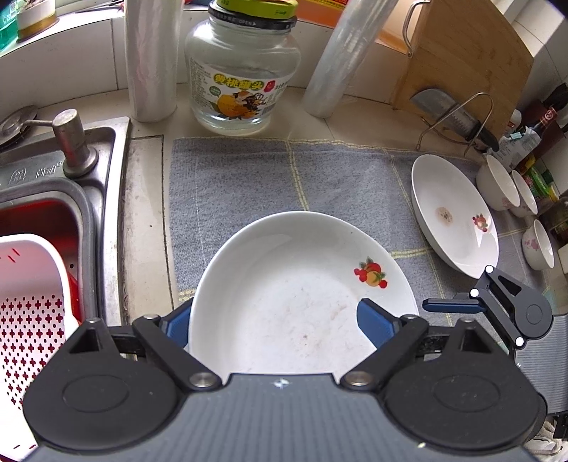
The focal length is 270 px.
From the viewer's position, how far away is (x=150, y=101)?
229 mm

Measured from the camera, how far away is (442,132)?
396 mm

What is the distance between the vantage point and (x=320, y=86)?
291 mm

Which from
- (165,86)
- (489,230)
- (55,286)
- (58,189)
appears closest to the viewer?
(55,286)

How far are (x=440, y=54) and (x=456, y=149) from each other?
23.4 centimetres

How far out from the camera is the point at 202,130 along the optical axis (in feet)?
0.858

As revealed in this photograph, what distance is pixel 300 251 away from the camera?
19.4 cm

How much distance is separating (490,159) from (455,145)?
0.271ft

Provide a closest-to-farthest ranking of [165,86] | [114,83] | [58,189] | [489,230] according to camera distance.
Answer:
[58,189] → [165,86] → [114,83] → [489,230]

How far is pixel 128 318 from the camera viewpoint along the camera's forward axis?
0.169m

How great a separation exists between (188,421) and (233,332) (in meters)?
0.121

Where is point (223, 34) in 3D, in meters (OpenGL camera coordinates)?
(-0.050, 0.176, -0.173)

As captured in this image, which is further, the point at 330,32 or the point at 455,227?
the point at 455,227

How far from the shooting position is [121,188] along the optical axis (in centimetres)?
20.6

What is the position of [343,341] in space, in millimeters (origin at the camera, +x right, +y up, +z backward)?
(46, -76, -183)

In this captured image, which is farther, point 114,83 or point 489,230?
point 489,230

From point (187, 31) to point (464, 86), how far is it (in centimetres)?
39.9

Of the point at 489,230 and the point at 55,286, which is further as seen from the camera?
the point at 489,230

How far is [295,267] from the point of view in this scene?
0.636 feet

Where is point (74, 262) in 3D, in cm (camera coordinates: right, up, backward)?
(-17.9, -2.0, -17.8)

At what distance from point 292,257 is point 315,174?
0.119m

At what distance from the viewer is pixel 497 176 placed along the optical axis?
1.260ft

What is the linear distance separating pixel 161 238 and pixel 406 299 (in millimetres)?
202
